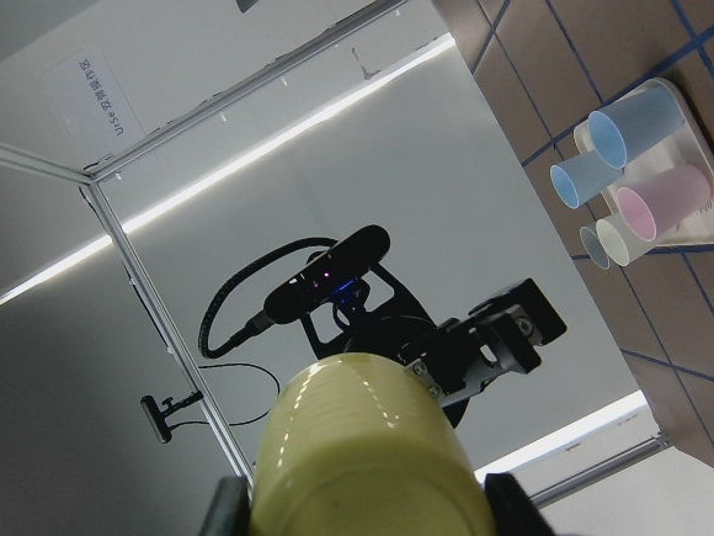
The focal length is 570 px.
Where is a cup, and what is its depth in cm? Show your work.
Position in the image: (625, 128)
Endpoints: (619, 100), (651, 146)
Size in pixels = √((651 - 619)² + (146 - 100)²) = 56 px
Actual size ≈ 6.5 cm
Distance from the camera = focal length · actual size / size in pixels = 570 · 6.5 / 56 = 66.2 cm
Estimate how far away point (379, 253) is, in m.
0.329
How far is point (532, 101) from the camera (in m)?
1.074
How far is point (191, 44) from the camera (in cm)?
266.8
